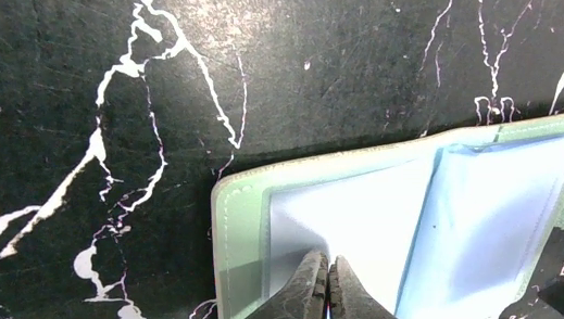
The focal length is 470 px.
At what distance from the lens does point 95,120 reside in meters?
0.104

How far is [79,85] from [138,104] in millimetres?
12

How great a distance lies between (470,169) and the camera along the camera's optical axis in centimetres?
15.4

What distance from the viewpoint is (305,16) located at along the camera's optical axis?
0.113m

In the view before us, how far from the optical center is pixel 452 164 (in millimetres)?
153

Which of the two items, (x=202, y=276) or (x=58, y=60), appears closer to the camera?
(x=58, y=60)

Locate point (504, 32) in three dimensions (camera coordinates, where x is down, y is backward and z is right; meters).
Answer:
(-0.040, -0.142, 0.069)

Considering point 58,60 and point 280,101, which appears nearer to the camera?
point 58,60

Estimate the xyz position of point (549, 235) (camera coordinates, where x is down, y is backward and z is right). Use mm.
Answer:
(39, -225, 138)

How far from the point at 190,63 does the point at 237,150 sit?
26 mm

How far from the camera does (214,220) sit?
0.125 metres

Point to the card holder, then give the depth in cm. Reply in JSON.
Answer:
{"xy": [404, 227], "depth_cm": 16.2}

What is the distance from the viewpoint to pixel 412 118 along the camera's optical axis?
14.4 centimetres

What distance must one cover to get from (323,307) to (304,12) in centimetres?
6.9

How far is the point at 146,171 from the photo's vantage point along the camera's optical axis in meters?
0.115

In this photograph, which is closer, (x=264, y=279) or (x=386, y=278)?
(x=264, y=279)

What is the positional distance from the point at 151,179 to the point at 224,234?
0.99 inches

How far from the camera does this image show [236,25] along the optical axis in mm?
107
